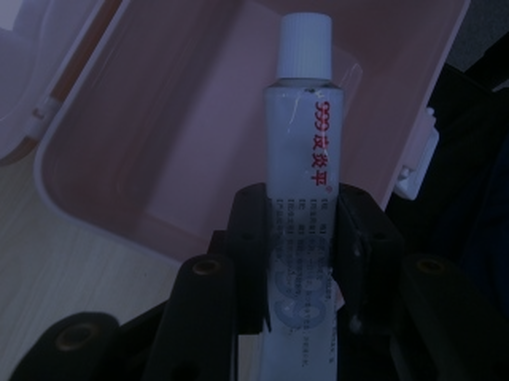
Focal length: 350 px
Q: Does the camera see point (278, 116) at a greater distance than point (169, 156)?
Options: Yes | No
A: No
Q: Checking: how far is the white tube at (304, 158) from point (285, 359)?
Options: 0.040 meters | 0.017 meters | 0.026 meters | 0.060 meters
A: 0.060 meters
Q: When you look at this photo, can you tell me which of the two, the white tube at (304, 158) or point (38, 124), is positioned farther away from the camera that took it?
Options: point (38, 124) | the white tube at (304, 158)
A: point (38, 124)
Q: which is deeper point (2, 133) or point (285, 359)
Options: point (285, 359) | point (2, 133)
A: point (2, 133)
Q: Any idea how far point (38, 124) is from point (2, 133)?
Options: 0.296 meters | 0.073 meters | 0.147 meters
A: 0.073 meters
